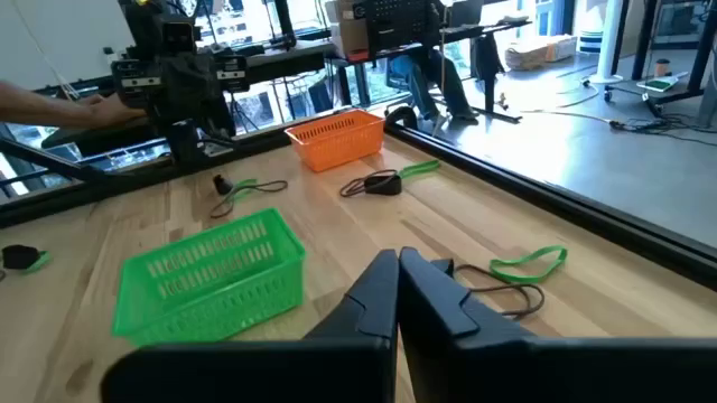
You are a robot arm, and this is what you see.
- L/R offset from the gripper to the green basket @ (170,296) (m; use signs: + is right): -0.208
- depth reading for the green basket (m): 0.364
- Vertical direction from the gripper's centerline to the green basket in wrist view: down
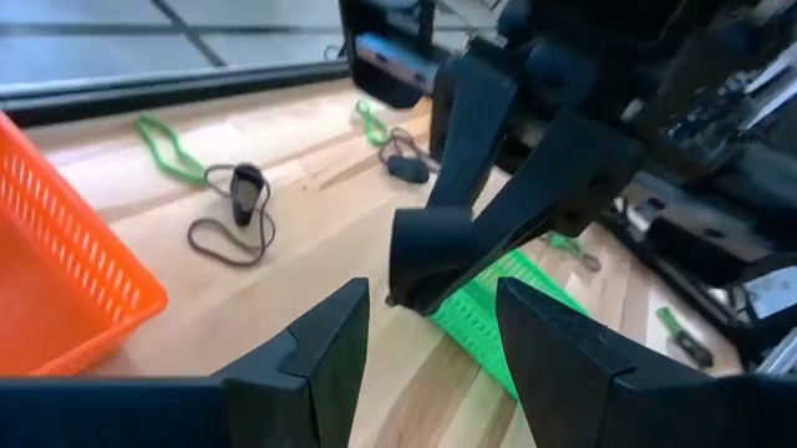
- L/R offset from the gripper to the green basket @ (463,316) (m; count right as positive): 0.041
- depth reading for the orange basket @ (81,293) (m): 0.230
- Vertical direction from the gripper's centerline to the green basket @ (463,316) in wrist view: down
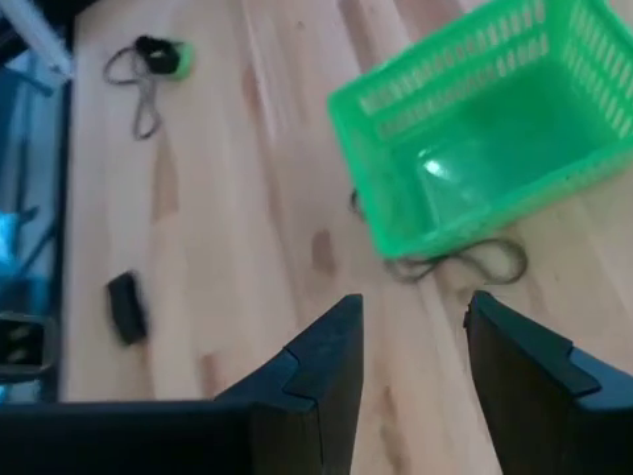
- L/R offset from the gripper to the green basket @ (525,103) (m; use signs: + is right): 0.079
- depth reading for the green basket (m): 0.266
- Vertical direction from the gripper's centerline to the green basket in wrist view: up
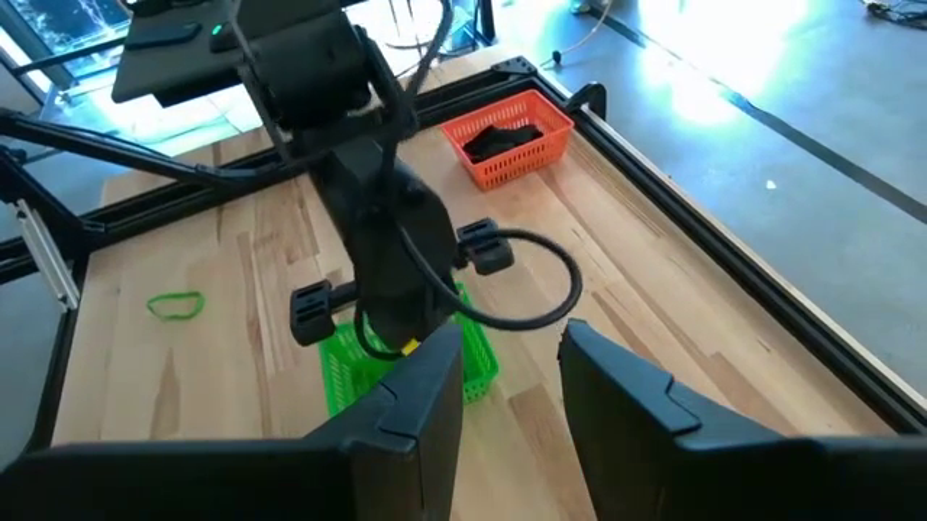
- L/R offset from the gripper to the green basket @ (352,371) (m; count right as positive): -0.135
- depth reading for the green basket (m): 0.484
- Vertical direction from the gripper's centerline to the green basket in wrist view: down
